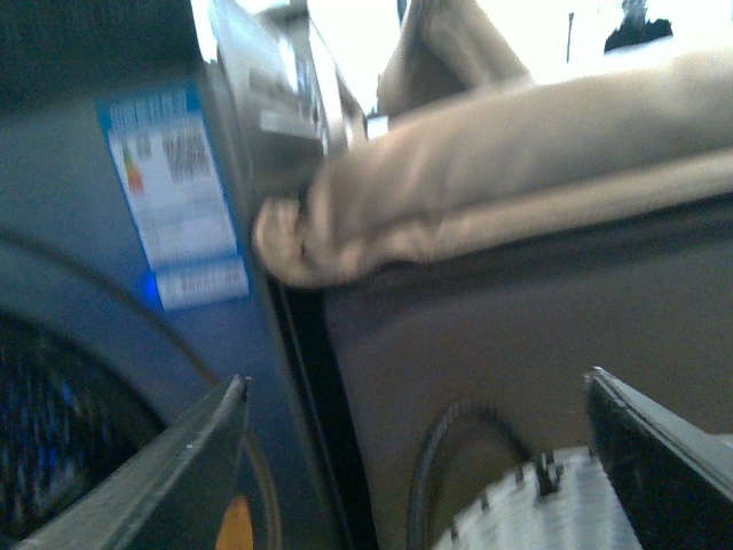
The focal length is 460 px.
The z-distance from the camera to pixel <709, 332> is 0.32 m.
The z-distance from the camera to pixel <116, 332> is 0.31 m.
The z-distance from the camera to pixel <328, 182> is 0.31 m.
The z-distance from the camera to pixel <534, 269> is 0.32 m.
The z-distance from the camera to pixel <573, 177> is 0.29 m.
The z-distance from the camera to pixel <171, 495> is 0.07 m.
